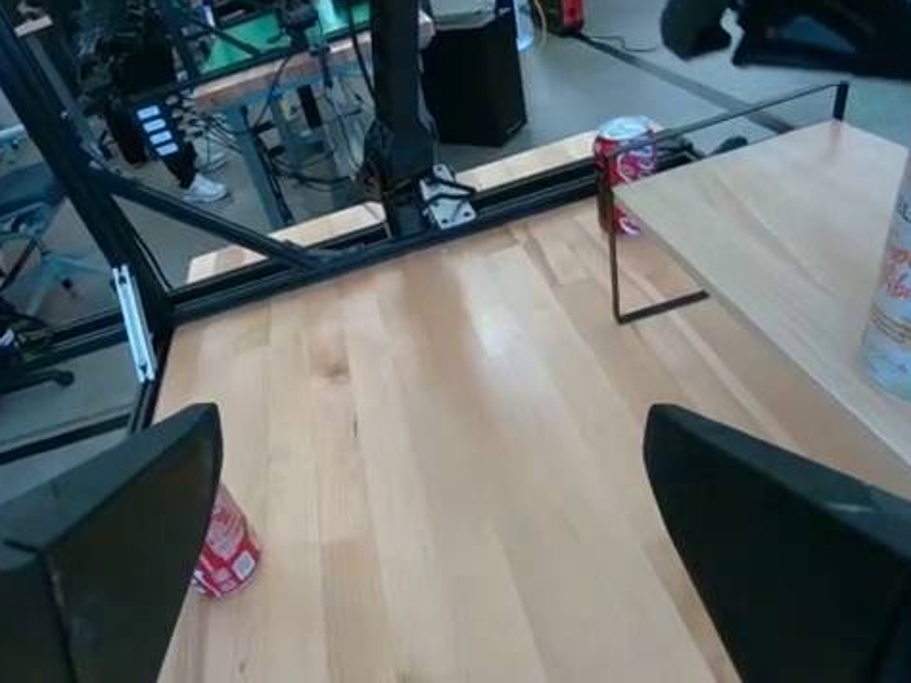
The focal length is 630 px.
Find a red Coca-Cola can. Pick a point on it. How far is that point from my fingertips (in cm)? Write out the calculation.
Where the fingertips would meet: at (440, 446), depth ≈ 10.9 cm
Red Coca-Cola can: at (229, 559), depth ≈ 47.7 cm
Ahead = object depth - fingertip depth = 47.7 - 10.9 = 36.8 cm
Right of the fingertips ≈ -12.5 cm
Down from the fingertips ≈ 14.9 cm
Distance = √(ahead² + right² + down²) = √(36.8² + (-12.5)² + 14.9²) = 41.6 cm
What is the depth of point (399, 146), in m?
0.74
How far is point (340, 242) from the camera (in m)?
0.88
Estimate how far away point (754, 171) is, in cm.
49.4
